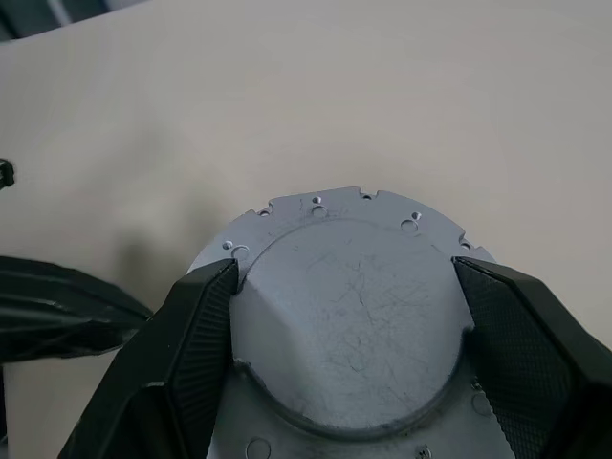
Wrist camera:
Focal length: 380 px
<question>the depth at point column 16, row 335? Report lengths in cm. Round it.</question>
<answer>11 centimetres</answer>
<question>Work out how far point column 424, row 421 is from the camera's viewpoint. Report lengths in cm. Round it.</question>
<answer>8 centimetres</answer>
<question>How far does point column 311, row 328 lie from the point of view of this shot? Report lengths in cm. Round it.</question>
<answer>9 centimetres</answer>
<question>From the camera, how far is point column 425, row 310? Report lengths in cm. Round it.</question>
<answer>9 centimetres</answer>
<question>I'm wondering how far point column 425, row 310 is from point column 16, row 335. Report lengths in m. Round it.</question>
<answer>0.11 metres</answer>
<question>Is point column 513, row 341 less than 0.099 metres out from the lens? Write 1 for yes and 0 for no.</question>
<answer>1</answer>
